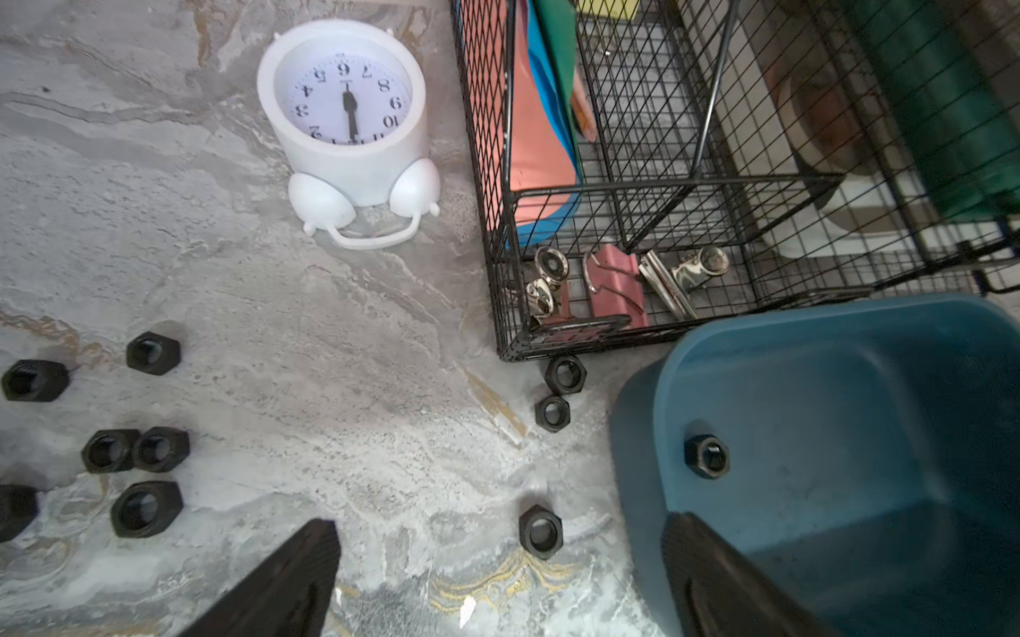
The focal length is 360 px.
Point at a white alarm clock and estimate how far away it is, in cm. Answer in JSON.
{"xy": [341, 80], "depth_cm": 20.1}
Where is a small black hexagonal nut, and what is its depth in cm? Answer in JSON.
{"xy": [154, 350], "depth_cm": 17.9}
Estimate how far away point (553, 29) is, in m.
0.115
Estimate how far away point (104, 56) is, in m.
0.213
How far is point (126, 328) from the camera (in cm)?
18.1
